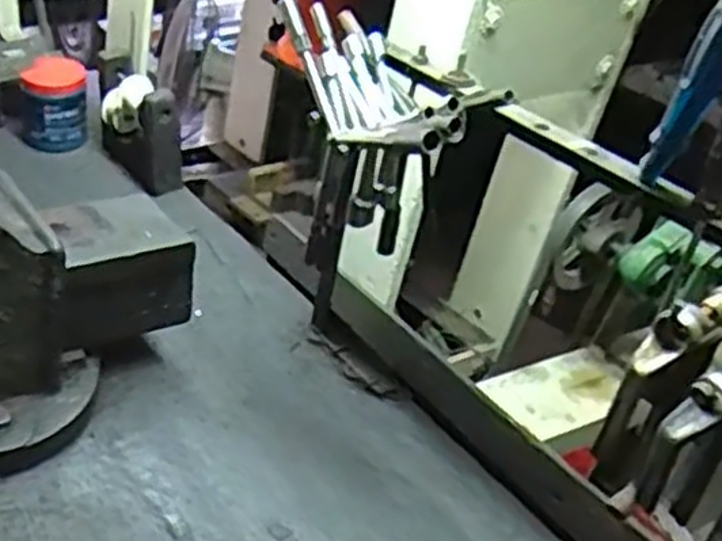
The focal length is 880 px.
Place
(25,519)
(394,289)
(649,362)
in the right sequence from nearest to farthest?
(649,362)
(25,519)
(394,289)

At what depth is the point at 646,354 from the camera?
0.571 meters

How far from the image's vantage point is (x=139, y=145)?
1.185m

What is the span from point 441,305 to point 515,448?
697mm

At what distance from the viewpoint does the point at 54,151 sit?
4.014ft

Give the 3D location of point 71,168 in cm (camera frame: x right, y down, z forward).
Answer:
(-42.1, -15.2, 124.1)

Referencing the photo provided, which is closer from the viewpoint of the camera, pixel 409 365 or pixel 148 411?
pixel 148 411

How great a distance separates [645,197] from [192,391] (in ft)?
1.457

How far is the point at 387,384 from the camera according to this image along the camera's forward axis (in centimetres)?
92.5

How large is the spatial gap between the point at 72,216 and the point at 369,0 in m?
0.579

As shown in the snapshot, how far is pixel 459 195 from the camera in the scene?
4.515ft

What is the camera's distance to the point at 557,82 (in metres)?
1.148

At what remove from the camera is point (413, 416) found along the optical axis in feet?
2.945

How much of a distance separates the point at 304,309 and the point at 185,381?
183 mm

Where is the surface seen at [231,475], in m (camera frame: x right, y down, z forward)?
(-0.115, 0.184, 0.778)

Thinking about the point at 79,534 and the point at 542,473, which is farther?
the point at 542,473

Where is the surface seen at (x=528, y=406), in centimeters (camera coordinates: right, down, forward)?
(18.2, 15.6, 106.1)

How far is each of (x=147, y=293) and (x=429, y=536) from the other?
0.328 meters

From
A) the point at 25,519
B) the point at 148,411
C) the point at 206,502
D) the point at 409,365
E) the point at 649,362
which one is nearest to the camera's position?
the point at 649,362

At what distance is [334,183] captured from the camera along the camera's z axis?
2.433 ft

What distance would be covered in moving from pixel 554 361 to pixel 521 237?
0.255 metres

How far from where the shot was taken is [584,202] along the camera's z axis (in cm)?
102.4
